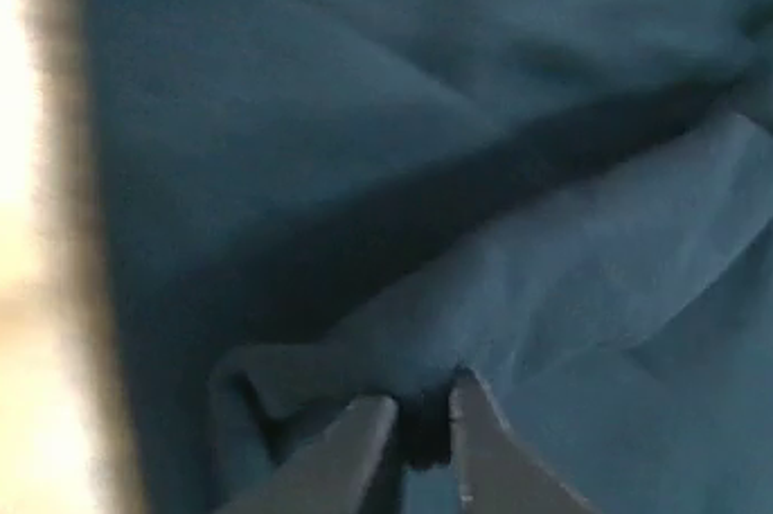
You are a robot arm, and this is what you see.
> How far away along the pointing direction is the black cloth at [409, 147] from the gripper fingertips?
0.06 m
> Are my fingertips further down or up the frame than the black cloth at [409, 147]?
down
